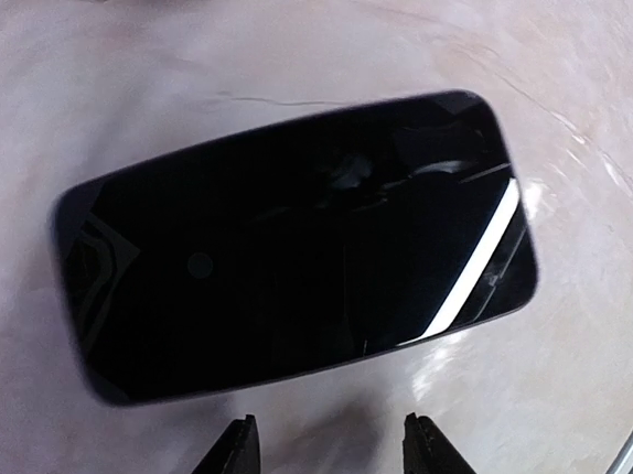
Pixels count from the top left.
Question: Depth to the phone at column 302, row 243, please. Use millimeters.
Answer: approximately 111 millimeters

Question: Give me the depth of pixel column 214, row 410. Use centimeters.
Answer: approximately 11.0 centimeters

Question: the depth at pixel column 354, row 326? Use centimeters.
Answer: approximately 11.0 centimeters

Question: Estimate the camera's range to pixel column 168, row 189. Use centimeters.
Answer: approximately 11.5 centimeters

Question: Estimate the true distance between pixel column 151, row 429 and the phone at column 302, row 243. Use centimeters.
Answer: approximately 8.0 centimeters

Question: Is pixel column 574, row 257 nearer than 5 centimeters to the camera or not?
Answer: no

